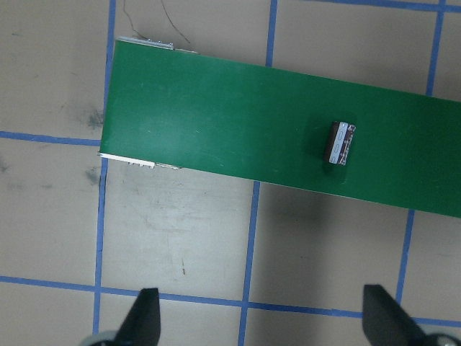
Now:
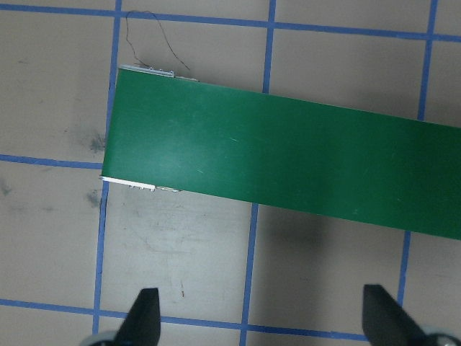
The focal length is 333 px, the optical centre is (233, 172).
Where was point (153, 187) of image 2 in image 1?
[152, 164]
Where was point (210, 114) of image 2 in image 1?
[211, 89]
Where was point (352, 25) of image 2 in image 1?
out of view
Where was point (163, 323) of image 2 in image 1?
[163, 301]
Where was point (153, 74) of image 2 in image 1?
[152, 46]
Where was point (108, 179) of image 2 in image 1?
[107, 156]
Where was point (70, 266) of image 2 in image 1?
[70, 243]
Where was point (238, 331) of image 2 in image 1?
[239, 308]
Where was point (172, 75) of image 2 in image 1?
[171, 47]
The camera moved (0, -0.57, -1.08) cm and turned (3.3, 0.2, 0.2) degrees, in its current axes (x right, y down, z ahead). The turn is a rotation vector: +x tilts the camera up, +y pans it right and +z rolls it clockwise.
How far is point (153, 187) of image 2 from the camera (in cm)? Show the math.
Match in image 1: (152, 164)
Lens distortion: small
With the camera's turn undone = (152, 164) rotated by (-3.3, -0.2, -0.2) degrees = (151, 183)
Parallax in y = 183 - 187 = -4 px, too small to triangulate
Depth ≈ 46.0 cm
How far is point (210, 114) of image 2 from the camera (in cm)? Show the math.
Match in image 1: (211, 89)
Lens distortion: small
With the camera's turn undone = (211, 89) rotated by (-3.3, -0.2, -0.2) degrees = (210, 109)
Parallax in y = 109 - 114 = -5 px, too small to triangulate
Depth ≈ 45.6 cm
